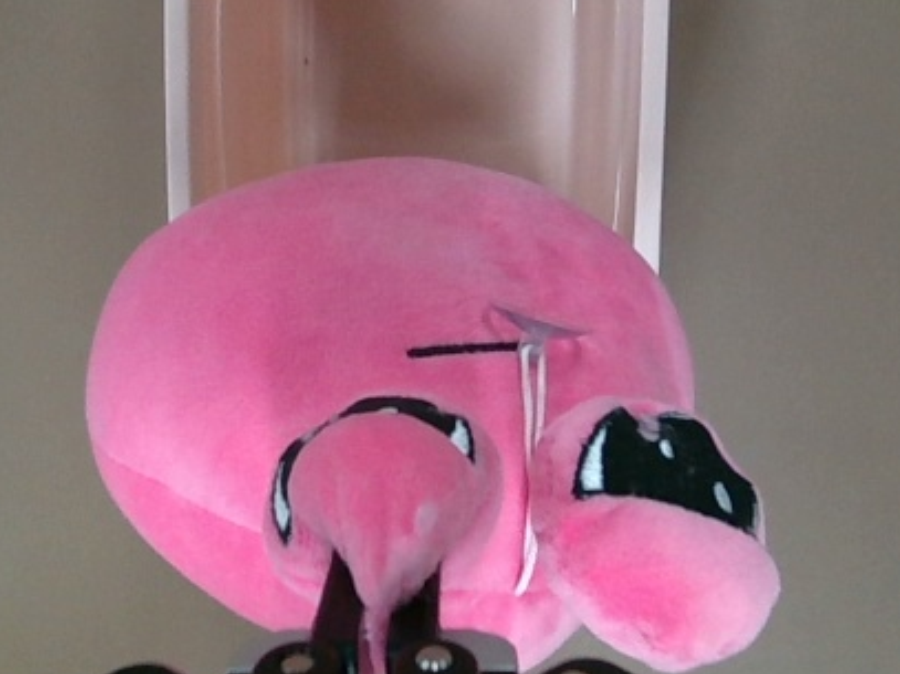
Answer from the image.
the toy width estimate ... 157 millimetres.
the toy camera distance ... 195 millimetres.
